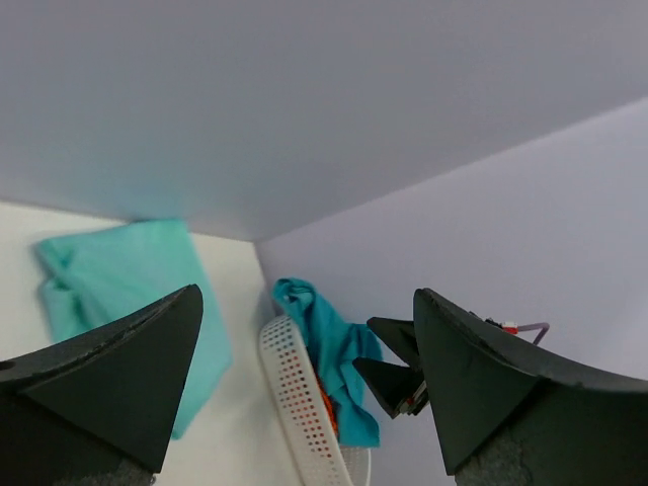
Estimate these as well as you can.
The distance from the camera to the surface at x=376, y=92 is 14 in.
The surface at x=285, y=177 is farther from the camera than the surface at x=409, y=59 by 7 in.
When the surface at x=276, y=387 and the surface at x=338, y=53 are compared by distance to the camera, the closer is the surface at x=338, y=53.
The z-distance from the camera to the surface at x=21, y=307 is 12 in.
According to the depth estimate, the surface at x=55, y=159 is 11 in from the camera.
